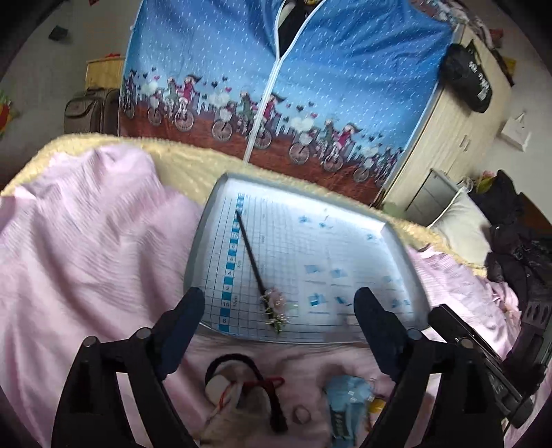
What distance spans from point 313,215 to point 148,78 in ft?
3.212

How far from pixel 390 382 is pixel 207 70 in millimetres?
1076

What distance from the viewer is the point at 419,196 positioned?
111.1cm

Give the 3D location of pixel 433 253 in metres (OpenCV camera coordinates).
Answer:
(0.356, 0.048, 0.386)

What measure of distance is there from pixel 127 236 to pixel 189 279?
0.314 ft

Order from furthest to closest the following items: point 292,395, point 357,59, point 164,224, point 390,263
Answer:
point 357,59 > point 390,263 > point 164,224 > point 292,395

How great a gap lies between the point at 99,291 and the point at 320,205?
0.362 m

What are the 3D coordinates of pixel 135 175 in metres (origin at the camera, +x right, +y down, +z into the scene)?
(-0.188, -0.075, 0.228)

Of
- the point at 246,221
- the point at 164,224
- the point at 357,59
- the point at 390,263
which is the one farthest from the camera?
the point at 357,59

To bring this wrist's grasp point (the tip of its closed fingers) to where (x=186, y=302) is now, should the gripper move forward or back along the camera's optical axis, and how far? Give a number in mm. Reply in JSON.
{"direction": "back", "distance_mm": 42}

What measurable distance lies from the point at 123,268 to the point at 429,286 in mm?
477

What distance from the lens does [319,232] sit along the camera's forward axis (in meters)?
0.348

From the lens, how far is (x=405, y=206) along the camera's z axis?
1.209 metres

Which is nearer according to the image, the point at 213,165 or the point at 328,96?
the point at 213,165

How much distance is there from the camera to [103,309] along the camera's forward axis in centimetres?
13.3

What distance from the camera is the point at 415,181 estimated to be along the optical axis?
1088 mm

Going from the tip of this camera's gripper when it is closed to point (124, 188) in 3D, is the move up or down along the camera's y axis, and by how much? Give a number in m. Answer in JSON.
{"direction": "up", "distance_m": 0.090}

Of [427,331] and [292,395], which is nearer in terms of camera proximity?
[292,395]

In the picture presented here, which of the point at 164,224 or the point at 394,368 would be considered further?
the point at 164,224

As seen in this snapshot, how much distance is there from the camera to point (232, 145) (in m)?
0.907

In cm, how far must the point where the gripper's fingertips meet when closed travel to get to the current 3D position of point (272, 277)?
12.6

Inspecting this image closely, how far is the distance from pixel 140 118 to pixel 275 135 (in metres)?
0.688

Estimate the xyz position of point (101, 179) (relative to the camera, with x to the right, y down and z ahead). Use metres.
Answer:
(-0.249, -0.075, 0.216)

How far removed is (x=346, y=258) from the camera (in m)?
0.325

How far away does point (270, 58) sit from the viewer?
0.643 m

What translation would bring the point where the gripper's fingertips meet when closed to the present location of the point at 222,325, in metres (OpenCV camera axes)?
(-0.055, 0.059, 0.064)

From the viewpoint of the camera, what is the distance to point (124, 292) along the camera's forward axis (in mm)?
153
